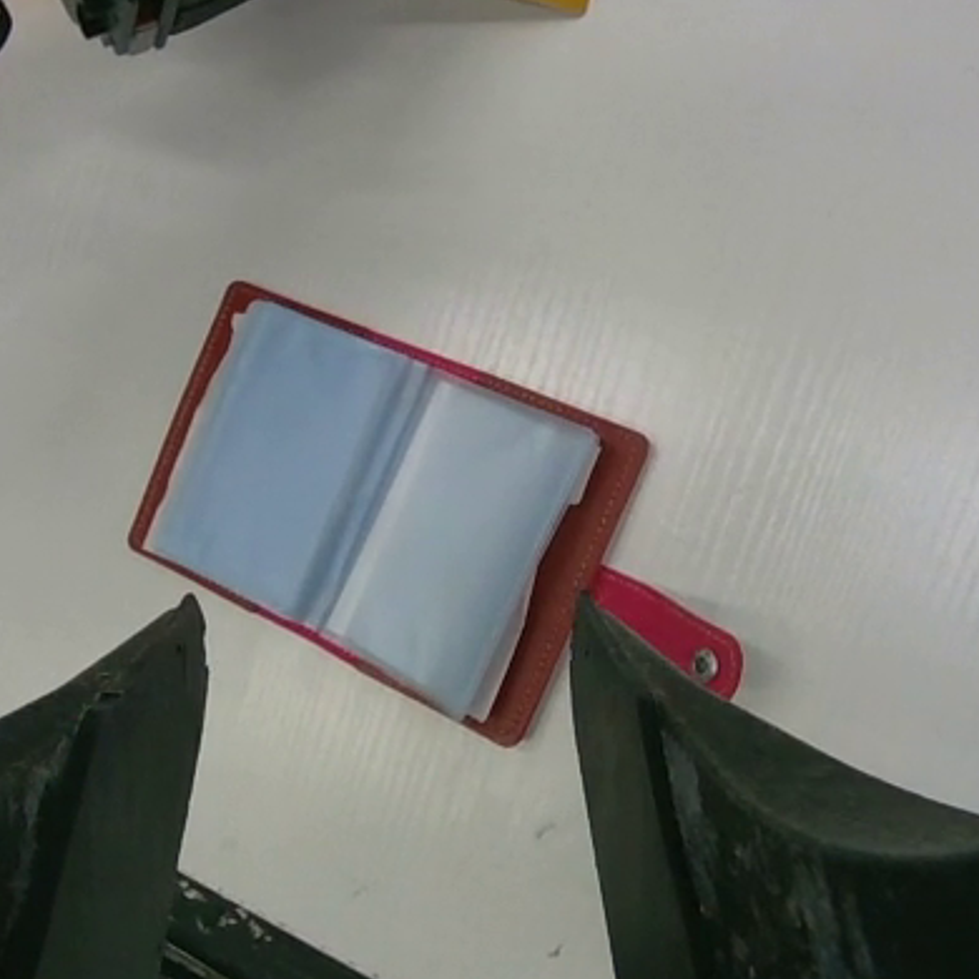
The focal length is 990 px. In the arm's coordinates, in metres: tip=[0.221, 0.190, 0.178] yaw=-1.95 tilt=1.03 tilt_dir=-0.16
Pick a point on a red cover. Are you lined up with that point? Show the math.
Red cover: at (578, 548)
Going straight down, the gripper lands at: (592, 630)
Error right in the image ≈ -0.001 m
Error up in the image ≈ 0.024 m
Image right, in the arm's axes = (cos(yaw), sin(yaw)) = (cos(-1.95), sin(-1.95)) = (-0.370, -0.929)
Image up, in the arm's axes = (-sin(yaw), cos(yaw)) = (0.929, -0.370)
Move = error right · image right + error up · image up = -0.001 · (-0.370, -0.929) + 0.024 · (0.929, -0.370) = (0.023, -0.008) m
New position = tip + move = (0.221, 0.190) + (0.023, -0.008) = (0.244, 0.182) m
Length of the move = √(0.023² + (-0.008)²) = 0.024 m
Lined up (within 0.02 m)? 0.024 ≥ 0.02, so no
